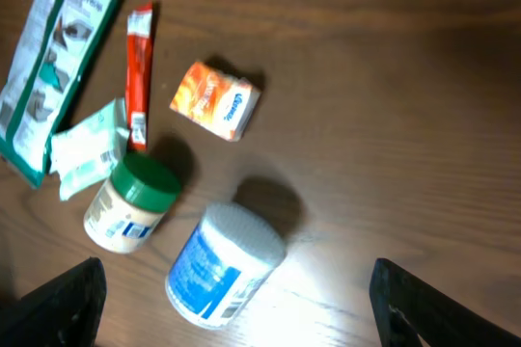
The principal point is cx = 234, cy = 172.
How far is the green-lidded jar from the closed-fingertip point along each camera axis (x right, y down, z forward)? Report x, y, z in centimeters, measured from the fingertips.
(-8.7, -1.5, 18.8)
